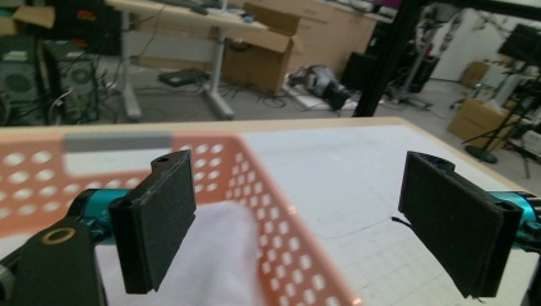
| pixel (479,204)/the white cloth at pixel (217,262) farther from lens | The white cloth at pixel (217,262). |
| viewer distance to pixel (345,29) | 2921 millimetres. |
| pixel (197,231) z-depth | 246 millimetres. |
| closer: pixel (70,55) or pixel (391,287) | Pixel (391,287). |
